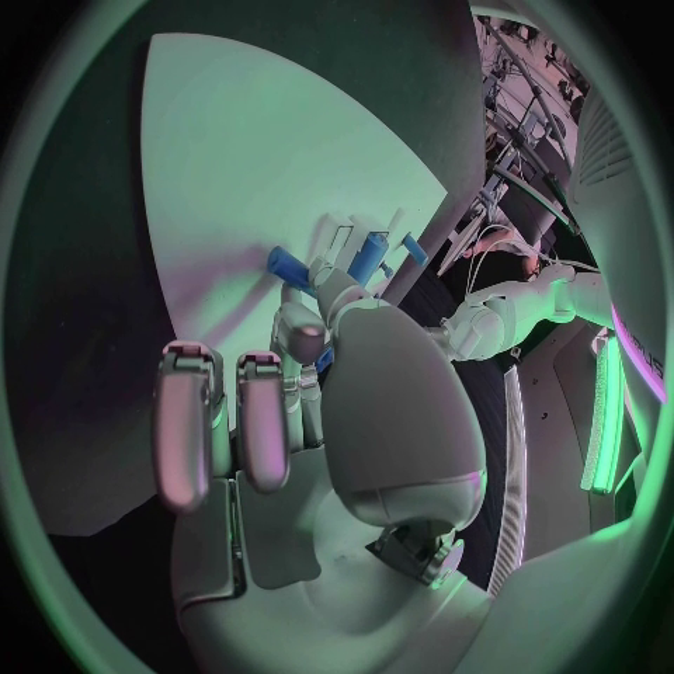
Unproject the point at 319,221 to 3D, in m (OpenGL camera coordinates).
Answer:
(-0.009, 0.067, -0.128)

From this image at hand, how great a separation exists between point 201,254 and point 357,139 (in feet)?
0.355

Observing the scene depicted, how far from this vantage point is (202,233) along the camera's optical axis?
0.245ft

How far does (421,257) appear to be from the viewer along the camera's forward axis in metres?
0.236

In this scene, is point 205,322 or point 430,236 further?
point 430,236

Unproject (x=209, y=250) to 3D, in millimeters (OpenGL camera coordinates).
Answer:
(-64, 36, -83)

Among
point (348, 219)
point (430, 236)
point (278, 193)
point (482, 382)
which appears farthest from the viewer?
point (482, 382)

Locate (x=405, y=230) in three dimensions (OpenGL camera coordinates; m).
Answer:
(0.101, 0.117, -0.236)

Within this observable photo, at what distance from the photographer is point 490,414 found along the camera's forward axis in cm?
145.7

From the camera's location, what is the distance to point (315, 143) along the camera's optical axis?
0.082 metres

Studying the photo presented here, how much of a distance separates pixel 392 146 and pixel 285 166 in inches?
3.69

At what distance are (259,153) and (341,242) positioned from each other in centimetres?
8.5

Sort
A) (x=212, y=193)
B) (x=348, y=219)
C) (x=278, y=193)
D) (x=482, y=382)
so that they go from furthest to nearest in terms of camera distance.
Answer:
(x=482, y=382) > (x=348, y=219) > (x=278, y=193) > (x=212, y=193)

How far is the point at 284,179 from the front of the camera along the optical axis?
8.7 centimetres

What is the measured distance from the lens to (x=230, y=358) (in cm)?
16.1

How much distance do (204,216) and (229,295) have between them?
0.166ft

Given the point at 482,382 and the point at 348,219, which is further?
the point at 482,382

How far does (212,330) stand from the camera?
0.122 metres

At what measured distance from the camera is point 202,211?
68 mm

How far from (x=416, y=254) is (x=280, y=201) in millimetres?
210

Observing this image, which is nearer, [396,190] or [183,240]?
[183,240]

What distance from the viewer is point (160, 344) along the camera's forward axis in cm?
9.4

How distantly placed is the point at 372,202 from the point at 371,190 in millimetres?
14
